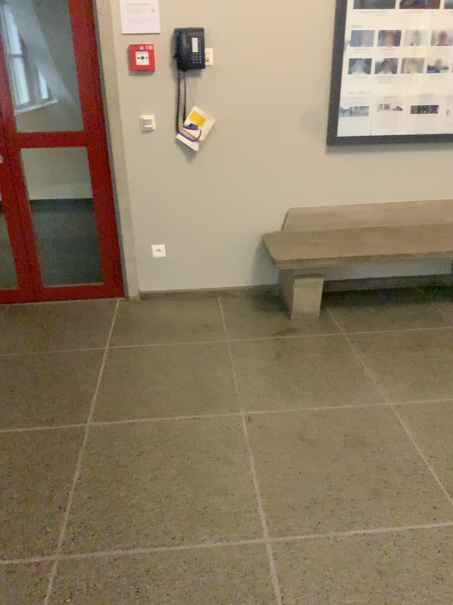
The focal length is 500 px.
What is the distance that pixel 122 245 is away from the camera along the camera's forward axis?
3316 mm

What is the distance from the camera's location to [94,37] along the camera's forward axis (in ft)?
9.20

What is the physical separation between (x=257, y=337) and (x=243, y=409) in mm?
681

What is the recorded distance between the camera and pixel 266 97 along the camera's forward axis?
299cm

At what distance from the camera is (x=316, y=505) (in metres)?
1.80

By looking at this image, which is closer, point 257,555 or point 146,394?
point 257,555

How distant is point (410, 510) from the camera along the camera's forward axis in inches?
69.6

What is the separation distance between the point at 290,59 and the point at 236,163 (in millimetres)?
665

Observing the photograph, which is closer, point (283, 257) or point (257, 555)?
point (257, 555)

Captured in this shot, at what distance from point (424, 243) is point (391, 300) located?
49 centimetres

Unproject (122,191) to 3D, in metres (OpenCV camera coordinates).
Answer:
(-0.64, -0.65, 3.14)

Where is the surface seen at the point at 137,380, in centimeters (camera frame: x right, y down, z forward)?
(-45, 43, 255)

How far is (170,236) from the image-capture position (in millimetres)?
3309

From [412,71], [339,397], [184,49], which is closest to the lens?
[339,397]

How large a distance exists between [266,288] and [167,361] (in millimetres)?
1077

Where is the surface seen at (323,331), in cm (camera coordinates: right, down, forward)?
(58, 21, 301)

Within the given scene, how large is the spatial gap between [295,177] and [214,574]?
2.36m

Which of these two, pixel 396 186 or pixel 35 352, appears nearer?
pixel 35 352

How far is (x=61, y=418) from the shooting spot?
2279mm

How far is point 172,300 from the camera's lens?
3.42 metres

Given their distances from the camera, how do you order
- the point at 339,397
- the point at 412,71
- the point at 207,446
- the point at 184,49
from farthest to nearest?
the point at 412,71, the point at 184,49, the point at 339,397, the point at 207,446

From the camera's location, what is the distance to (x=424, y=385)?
2434mm

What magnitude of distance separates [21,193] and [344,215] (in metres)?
2.09
